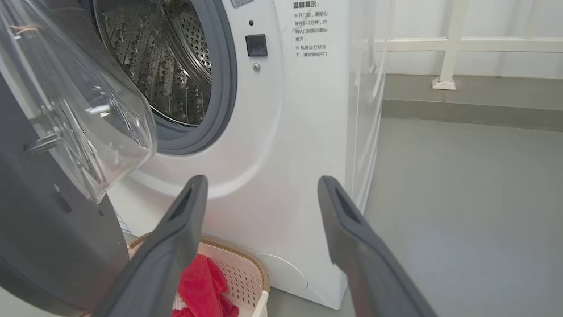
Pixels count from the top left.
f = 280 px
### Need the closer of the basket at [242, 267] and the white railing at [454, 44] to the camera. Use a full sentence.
Comparing the basket at [242, 267] and the white railing at [454, 44], the smaller distance from the camera belongs to the basket.

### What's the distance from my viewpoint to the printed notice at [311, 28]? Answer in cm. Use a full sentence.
The distance between the lens and the printed notice at [311, 28] is 23.1 cm.

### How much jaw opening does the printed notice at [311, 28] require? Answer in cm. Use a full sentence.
The real-world width of the printed notice at [311, 28] is close to 3.0 cm.

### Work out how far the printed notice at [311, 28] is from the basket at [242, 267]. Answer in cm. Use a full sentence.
The 3D distance between the printed notice at [311, 28] and the basket at [242, 267] comes to 36.0 cm.

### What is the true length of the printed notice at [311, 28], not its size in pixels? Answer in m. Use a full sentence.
The longest visible dimension of the printed notice at [311, 28] is 0.046 m.

